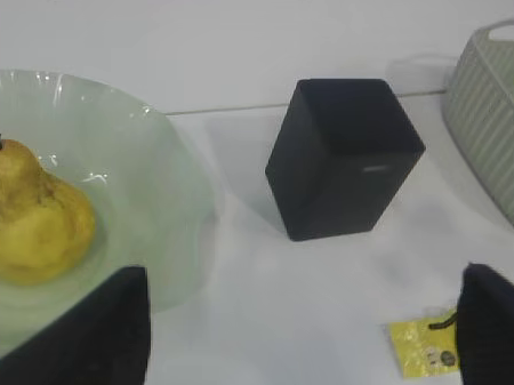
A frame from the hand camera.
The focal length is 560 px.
How far past the fingertips, in the pointing direction, is the yellow pear in m? Tell me briefly. -> Close to 0.177 metres.
In this wrist-cam shot, is the yellow pear right of the fingers? -> nope
